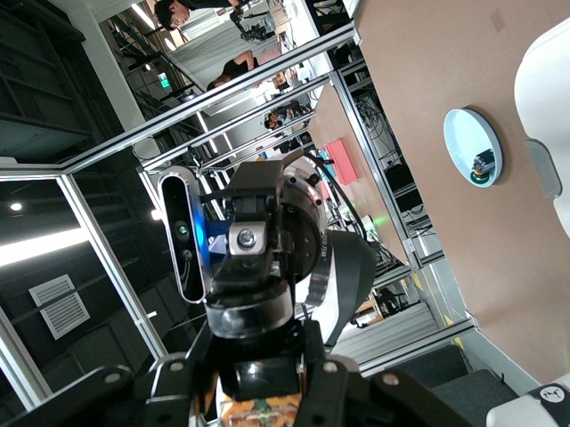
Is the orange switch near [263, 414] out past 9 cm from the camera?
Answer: Yes
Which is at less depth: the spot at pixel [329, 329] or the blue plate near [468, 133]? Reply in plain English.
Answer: The spot at pixel [329, 329], by the look of it.
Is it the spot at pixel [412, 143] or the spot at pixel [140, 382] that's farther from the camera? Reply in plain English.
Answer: The spot at pixel [412, 143] is farther.
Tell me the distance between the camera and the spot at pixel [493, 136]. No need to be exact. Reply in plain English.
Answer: 66 cm.
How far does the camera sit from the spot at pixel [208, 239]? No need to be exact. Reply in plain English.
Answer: Maybe 22 cm.
